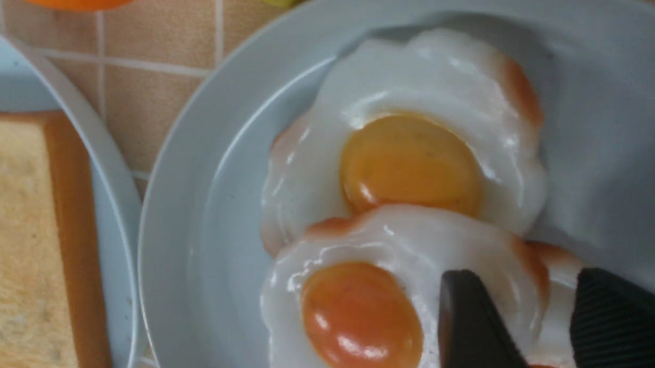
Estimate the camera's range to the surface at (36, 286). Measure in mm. That's 186 mm.
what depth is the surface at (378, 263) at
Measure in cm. Somewhere near 13.2 cm.
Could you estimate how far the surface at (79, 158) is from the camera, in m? I'd estimate 0.176 m.
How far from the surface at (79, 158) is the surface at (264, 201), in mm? Roughly 75 mm.
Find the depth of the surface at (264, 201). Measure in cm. That's 15.2 cm.
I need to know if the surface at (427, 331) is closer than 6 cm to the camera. No.
